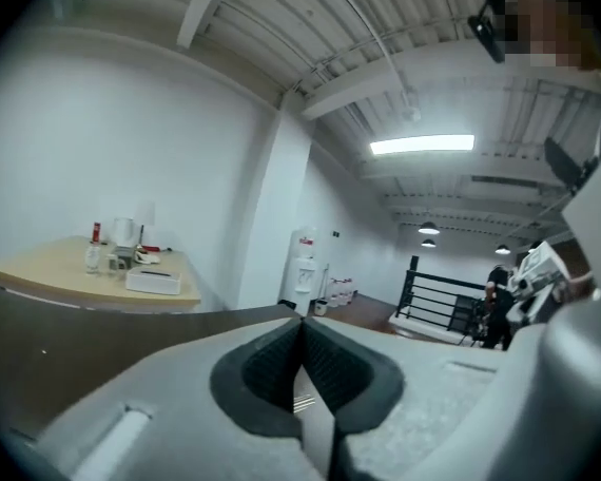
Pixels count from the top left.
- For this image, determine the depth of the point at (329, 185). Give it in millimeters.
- 2618 mm.
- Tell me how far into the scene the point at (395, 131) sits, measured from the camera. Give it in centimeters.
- 193.4 cm.
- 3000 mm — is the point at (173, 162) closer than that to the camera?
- Yes.
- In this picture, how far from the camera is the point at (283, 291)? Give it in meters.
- 2.158 m.
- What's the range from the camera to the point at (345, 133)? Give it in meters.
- 2.334 m.
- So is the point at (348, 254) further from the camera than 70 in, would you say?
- Yes.
